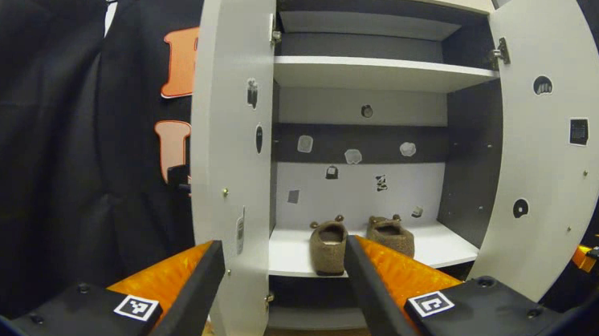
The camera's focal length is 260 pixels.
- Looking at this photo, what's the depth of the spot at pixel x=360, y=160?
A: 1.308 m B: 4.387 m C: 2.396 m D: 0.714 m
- D
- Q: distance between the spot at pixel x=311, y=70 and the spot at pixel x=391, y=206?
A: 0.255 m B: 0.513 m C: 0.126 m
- B
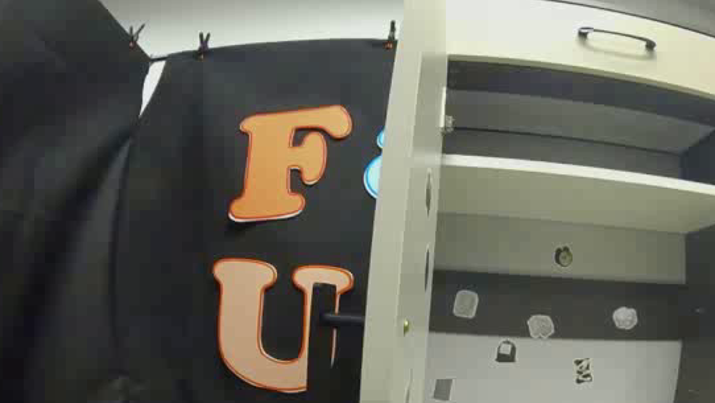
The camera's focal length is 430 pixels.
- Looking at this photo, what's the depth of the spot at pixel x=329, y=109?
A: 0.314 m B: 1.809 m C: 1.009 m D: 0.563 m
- C
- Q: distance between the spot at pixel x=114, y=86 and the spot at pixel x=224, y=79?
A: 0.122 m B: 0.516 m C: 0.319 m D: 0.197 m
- C
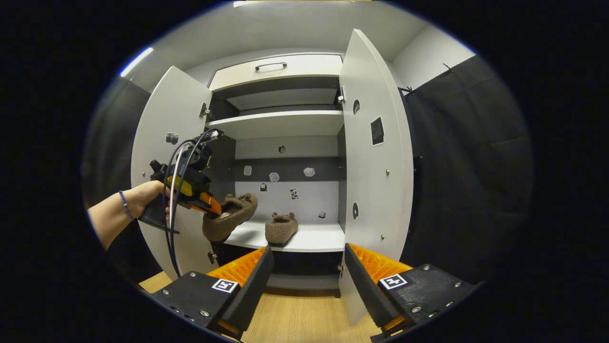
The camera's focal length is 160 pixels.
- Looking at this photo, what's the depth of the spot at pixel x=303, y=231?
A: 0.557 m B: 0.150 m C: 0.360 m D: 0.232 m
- A
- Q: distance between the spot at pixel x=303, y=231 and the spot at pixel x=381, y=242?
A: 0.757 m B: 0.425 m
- B
